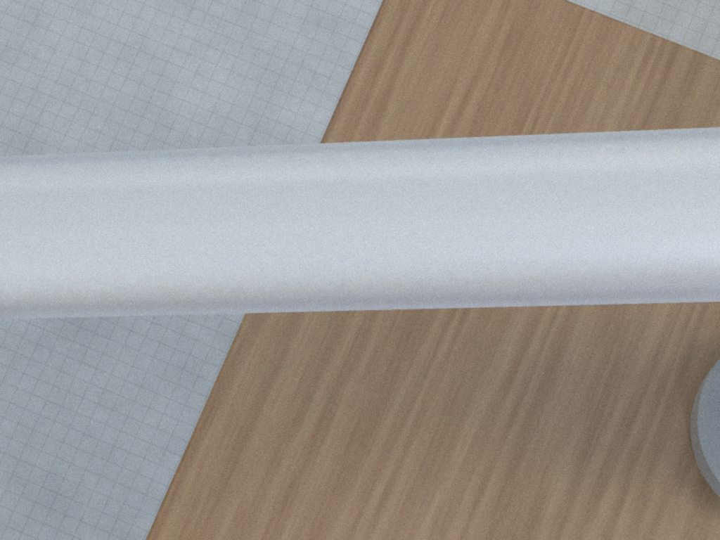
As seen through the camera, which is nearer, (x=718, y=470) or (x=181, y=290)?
(x=181, y=290)

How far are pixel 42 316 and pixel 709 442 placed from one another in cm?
51.5

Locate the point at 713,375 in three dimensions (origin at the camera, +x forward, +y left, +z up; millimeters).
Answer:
(1280, -207, -62)

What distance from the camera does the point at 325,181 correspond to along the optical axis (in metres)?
0.839

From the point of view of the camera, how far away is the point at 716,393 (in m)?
1.276

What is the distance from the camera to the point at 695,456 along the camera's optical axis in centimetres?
129.8

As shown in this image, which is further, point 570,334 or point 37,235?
point 570,334

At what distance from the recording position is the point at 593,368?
1314 mm

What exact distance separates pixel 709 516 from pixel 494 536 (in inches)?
5.05

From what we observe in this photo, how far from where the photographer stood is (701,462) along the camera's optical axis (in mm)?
1285

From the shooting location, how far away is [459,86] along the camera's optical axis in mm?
1356

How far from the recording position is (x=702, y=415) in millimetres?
1274

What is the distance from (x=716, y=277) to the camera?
814 millimetres

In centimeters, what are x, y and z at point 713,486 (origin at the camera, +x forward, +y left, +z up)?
(128.7, -20.8, -12.7)

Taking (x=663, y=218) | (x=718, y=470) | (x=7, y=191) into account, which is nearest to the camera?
(x=663, y=218)

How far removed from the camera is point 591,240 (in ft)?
2.673

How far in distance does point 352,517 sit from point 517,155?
1.654ft

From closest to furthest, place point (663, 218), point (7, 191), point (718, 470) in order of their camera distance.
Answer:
point (663, 218)
point (7, 191)
point (718, 470)

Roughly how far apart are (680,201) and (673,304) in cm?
52.4

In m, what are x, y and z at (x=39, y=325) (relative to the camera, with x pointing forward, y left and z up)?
(2.217, 0.325, -0.056)

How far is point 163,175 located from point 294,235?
0.060m

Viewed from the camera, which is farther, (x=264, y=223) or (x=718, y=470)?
(x=718, y=470)
